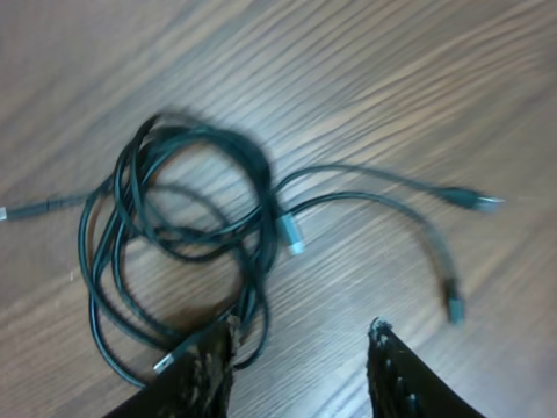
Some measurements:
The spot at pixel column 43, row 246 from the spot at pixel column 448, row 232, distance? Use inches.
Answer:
11.4 in
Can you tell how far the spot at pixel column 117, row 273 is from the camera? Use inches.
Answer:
10.3 in
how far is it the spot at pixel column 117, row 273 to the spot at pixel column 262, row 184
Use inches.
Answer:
4.5 in
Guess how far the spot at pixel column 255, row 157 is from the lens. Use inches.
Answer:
10.7 in
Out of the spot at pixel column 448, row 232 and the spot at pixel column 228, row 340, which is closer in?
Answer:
The spot at pixel column 228, row 340
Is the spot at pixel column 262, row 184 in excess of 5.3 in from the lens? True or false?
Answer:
True
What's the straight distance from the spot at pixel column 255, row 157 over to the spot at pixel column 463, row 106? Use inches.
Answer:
6.8 in
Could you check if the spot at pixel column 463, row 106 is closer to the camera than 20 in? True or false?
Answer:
True
